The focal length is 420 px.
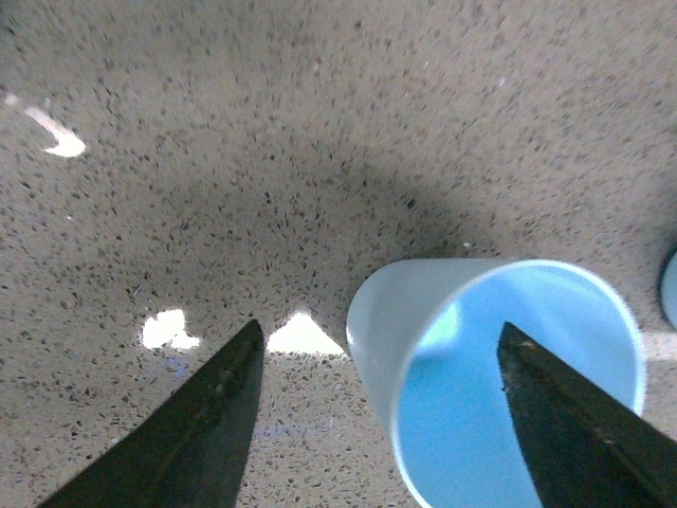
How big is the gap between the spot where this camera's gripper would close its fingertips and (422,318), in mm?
14

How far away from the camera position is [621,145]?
0.213 meters

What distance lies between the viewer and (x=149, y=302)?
0.550 feet

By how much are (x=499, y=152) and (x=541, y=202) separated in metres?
0.033

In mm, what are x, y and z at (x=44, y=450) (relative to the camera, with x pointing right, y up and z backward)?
(-114, -74, -163)

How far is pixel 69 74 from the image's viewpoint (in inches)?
6.08

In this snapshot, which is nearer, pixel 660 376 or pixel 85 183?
pixel 85 183

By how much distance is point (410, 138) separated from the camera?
0.612ft

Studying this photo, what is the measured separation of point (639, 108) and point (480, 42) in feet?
0.310

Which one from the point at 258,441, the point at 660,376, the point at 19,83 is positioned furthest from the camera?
the point at 660,376

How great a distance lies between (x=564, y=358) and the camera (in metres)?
0.133

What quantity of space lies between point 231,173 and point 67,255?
70 mm

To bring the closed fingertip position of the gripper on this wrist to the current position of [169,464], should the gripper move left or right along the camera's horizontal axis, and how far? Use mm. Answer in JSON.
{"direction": "left", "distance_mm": 33}

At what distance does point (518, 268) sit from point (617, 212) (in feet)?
0.465

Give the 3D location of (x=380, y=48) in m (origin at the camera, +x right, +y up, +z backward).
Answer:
(0.018, 0.091, -0.181)

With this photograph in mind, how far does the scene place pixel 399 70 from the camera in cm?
18.3

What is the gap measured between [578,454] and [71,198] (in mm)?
175

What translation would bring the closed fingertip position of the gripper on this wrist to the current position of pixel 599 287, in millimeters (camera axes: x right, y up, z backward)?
(63, 14, -13)

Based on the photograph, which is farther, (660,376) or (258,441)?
(660,376)

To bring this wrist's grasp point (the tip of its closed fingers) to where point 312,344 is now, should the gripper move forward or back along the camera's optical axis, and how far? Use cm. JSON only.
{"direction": "forward", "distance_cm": 8.3}

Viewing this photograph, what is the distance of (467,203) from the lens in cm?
19.5

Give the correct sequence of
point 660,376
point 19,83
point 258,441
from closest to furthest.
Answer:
point 19,83, point 258,441, point 660,376

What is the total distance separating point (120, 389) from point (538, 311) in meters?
0.161

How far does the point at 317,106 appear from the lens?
0.176 meters

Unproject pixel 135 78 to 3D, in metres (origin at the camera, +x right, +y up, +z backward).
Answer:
(-0.077, 0.069, -0.160)

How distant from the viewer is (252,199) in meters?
0.173
